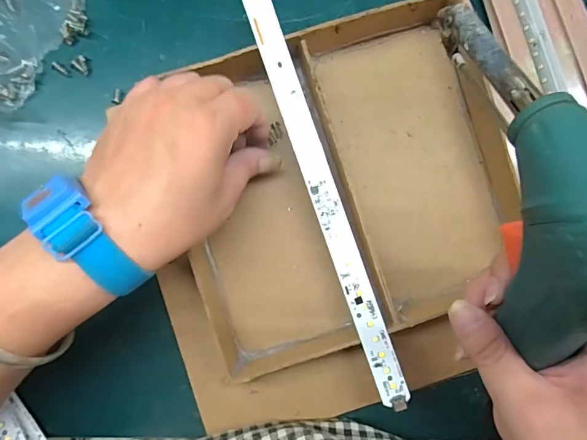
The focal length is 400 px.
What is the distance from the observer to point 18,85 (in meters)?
0.297

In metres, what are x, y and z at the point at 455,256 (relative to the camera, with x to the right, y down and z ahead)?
(0.117, 0.026, 0.282)

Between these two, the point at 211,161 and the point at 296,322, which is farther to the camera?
the point at 296,322

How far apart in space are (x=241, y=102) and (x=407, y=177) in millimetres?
137

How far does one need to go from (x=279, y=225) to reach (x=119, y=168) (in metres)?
0.120

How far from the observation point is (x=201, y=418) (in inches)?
11.09

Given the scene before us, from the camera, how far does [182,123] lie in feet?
0.645

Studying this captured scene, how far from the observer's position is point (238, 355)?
0.281 metres

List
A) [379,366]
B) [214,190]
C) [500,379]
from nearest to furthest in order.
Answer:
[500,379] → [214,190] → [379,366]

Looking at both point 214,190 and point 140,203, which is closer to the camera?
point 140,203

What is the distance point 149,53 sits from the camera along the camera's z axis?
30.3 centimetres

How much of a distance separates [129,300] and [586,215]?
0.899 ft

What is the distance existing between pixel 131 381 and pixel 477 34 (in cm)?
30.5

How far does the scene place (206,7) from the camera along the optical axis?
0.307 m

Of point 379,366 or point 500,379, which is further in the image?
point 379,366

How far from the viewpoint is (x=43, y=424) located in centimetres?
28.3

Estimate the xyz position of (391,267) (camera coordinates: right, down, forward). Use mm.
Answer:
(71, 34, 285)

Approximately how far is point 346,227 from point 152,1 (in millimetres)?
221

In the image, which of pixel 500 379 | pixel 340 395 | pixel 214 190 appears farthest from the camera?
pixel 340 395

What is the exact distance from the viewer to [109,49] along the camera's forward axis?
0.303m

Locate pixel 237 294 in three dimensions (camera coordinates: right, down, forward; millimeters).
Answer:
(-39, 53, 286)

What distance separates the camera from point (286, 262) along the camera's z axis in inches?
11.30

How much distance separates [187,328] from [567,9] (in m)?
0.360
